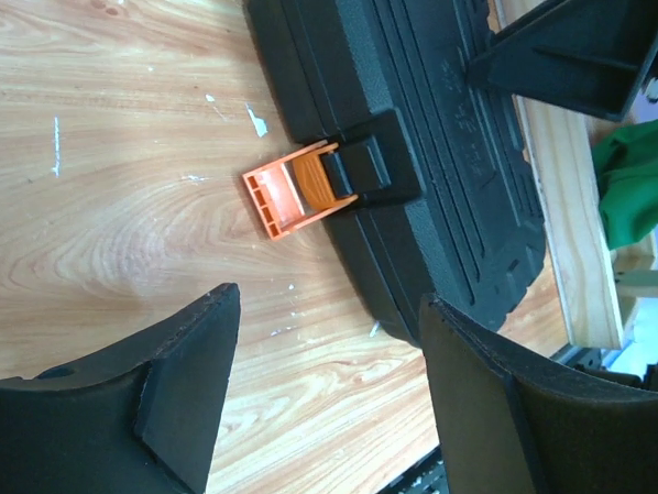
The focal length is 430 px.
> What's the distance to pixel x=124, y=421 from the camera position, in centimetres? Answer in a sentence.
Looking through the camera, pixel x=124, y=421 is about 6.8 centimetres away.
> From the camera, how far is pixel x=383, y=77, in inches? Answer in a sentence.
Pixel x=383, y=77 is at a depth of 7.4 inches.
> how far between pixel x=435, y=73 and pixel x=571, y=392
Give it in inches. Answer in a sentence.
The real-world distance between pixel x=435, y=73 and pixel x=571, y=392 is approximately 7.4 inches.
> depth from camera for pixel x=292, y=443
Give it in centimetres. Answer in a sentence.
Seen from the camera, pixel x=292, y=443 lies at a depth of 22.5 centimetres.
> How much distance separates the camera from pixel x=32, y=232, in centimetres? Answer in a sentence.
Relative to the camera, pixel x=32, y=232 sits at a depth of 15.3 centimetres.
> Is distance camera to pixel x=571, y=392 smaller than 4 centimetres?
no
